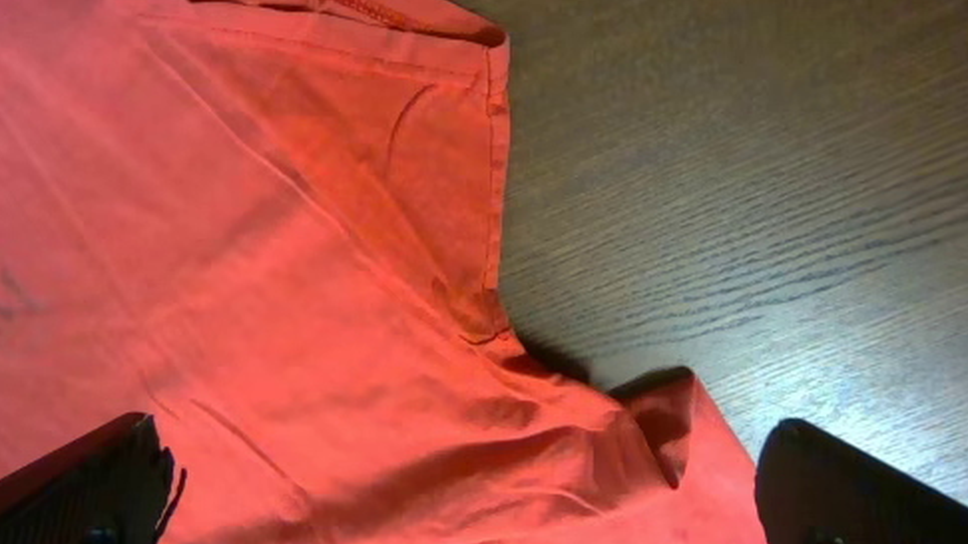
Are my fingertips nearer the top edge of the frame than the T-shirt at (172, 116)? no
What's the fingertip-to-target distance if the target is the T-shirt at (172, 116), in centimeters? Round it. 23
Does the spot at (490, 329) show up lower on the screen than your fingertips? no
